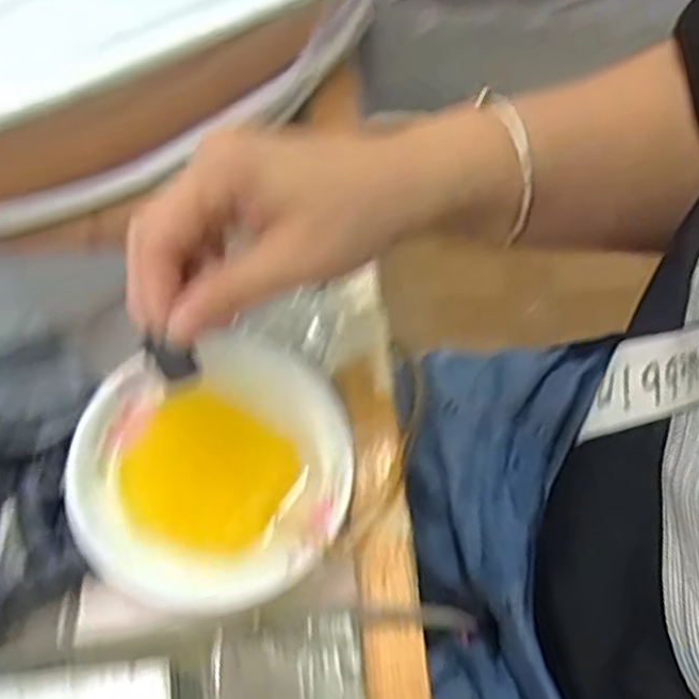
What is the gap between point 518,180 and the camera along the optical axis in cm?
35.8

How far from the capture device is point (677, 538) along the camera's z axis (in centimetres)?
31.7

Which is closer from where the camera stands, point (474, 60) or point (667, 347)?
point (667, 347)

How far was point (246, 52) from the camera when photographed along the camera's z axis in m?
0.480

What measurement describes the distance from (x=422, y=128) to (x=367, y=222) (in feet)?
0.192

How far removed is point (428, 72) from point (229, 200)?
0.618 meters

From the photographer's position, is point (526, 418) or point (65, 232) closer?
point (65, 232)

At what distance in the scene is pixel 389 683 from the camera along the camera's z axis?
359mm

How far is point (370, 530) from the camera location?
15.27 inches

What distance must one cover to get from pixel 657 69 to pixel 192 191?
217 millimetres

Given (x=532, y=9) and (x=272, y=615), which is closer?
(x=272, y=615)

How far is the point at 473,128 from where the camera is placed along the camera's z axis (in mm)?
363

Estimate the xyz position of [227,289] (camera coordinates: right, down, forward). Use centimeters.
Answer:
(-4.6, -2.1, 33.0)

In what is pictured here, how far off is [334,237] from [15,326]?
0.584 feet

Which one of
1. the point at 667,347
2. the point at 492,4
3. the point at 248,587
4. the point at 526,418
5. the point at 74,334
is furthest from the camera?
the point at 492,4

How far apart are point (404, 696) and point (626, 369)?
172 mm

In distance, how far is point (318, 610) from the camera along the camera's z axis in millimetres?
394

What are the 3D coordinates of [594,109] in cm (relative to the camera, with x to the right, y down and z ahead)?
(10.8, -10.3, 38.6)

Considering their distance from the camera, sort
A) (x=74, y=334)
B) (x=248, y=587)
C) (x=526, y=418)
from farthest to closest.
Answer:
(x=526, y=418), (x=74, y=334), (x=248, y=587)

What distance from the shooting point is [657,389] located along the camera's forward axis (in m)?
0.337

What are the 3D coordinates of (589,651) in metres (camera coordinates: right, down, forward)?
(0.111, 0.139, 0.364)

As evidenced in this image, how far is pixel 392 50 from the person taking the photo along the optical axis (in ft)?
2.844

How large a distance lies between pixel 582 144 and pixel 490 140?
4.8cm
